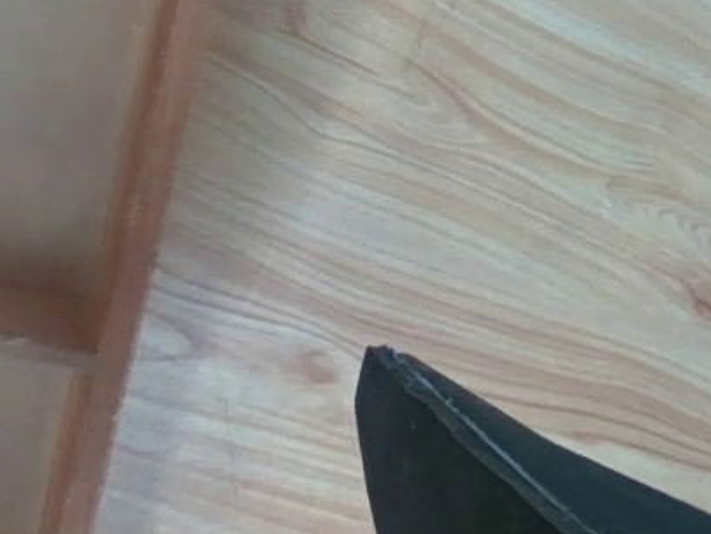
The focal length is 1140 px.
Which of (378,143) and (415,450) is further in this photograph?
(378,143)

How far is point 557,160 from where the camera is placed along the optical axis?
11.09 inches

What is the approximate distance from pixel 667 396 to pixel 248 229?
0.115 m

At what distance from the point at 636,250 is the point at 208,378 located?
107 mm

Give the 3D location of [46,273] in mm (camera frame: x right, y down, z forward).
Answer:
(-70, 2, 252)

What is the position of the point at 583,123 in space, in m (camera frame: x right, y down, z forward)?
(0.051, -0.033, 0.281)

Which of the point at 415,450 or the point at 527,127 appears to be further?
the point at 527,127

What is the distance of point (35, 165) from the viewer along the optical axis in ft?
0.806

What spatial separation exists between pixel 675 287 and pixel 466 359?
53 mm

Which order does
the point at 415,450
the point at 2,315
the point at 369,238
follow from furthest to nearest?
the point at 369,238 → the point at 2,315 → the point at 415,450

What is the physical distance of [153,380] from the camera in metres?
0.268

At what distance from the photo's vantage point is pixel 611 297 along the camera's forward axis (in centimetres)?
29.4

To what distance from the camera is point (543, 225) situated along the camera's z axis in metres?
0.285

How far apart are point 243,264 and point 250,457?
0.049m

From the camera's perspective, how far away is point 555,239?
28.7 cm

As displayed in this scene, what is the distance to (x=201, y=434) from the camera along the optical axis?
0.900 feet

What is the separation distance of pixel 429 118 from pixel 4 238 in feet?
0.333

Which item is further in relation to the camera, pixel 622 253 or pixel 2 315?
pixel 622 253

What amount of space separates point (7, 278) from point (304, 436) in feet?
0.271

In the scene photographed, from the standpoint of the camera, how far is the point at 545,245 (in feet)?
0.939

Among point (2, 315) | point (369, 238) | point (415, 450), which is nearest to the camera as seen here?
point (415, 450)

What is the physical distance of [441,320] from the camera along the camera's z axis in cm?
28.4

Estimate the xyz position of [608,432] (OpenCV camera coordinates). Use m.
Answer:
(0.060, 0.041, 0.303)
